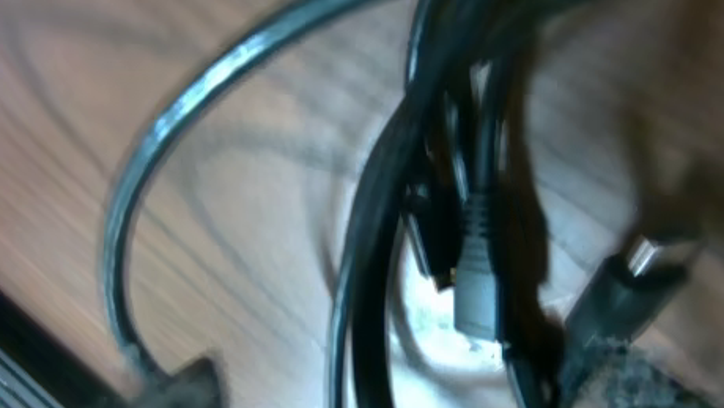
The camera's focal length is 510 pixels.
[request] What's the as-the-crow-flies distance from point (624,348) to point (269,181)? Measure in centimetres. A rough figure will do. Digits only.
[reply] 12
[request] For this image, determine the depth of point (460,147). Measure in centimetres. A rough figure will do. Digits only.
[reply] 12
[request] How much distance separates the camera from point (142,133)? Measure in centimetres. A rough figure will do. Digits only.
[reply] 20
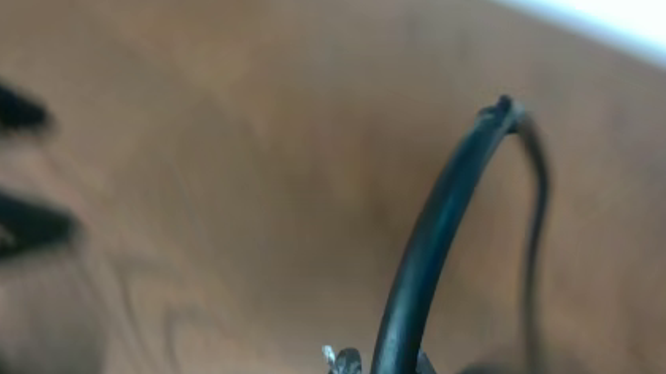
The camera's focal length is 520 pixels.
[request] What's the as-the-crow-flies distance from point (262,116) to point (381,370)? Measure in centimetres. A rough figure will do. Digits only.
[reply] 59
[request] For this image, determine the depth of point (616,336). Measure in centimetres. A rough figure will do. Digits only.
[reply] 43
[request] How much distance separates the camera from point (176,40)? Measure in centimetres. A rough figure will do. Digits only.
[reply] 77
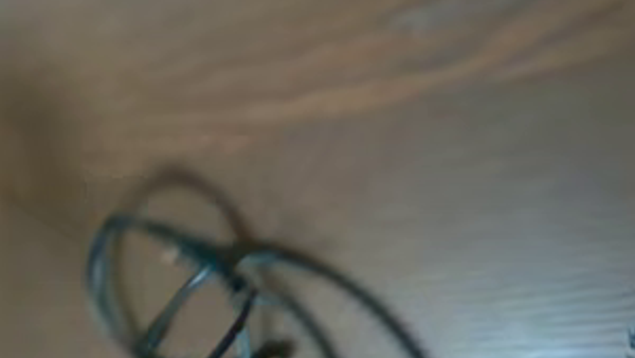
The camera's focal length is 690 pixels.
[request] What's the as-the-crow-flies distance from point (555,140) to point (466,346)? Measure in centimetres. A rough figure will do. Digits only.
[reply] 12
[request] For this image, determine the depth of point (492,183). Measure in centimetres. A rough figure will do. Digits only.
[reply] 37
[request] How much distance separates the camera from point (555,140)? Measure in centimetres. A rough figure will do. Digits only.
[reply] 35
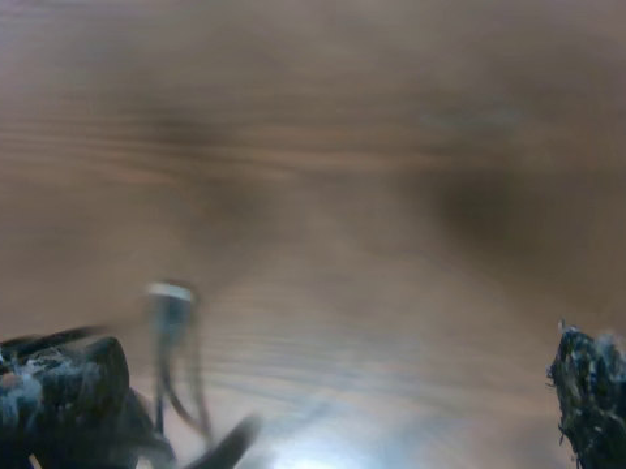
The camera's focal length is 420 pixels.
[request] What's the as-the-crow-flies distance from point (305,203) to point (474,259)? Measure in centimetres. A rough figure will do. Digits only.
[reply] 14
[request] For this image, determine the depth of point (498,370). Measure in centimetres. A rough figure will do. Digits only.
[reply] 29
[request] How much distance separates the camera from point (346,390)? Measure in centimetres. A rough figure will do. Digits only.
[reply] 31
